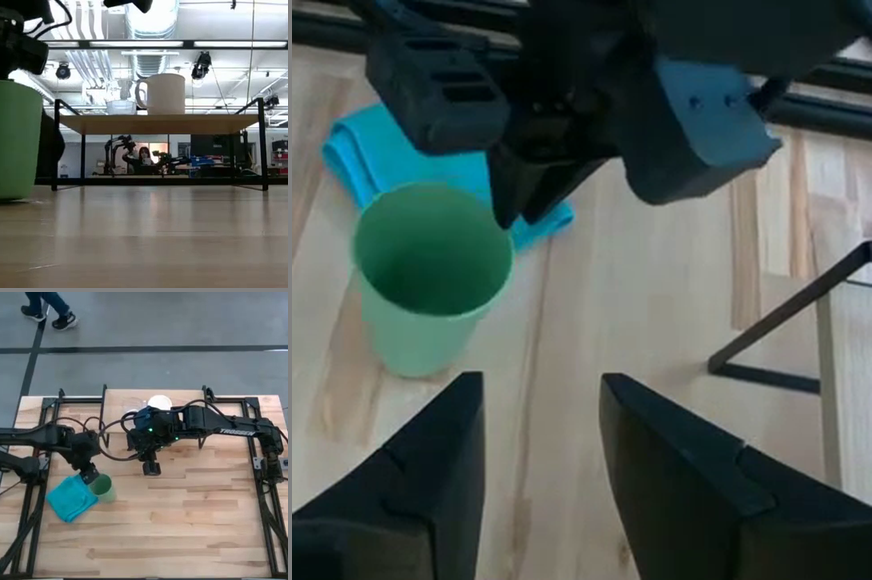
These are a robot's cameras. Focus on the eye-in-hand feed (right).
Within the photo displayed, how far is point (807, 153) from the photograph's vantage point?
53.3 centimetres

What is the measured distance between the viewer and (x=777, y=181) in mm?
516

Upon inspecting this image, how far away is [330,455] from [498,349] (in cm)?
13.3

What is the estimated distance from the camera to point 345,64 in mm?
484

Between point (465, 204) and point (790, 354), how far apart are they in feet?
0.879

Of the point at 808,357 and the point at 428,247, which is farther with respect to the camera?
the point at 808,357

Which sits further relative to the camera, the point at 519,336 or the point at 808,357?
the point at 808,357

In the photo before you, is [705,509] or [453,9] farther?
[453,9]

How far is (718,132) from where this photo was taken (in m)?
0.212

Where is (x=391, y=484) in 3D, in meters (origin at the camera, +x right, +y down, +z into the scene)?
(-0.021, 0.022, 0.062)

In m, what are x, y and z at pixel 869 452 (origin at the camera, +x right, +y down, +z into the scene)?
(0.124, 0.071, 0.270)

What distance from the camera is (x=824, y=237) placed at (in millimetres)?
500

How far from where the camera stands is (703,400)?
424 mm

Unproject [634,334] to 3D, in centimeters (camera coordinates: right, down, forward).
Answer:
(3.6, 3.3, 43.4)

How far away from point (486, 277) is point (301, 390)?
0.153m

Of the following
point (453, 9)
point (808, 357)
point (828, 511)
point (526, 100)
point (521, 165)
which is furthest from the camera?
point (453, 9)

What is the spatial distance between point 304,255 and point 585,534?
27.8cm

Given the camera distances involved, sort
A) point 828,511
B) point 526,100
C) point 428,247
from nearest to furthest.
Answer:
point 828,511, point 526,100, point 428,247

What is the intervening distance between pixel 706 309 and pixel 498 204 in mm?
215

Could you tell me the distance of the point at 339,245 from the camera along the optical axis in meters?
0.416

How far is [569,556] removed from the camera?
0.363 meters

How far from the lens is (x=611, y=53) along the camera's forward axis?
219mm

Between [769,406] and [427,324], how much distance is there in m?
0.261
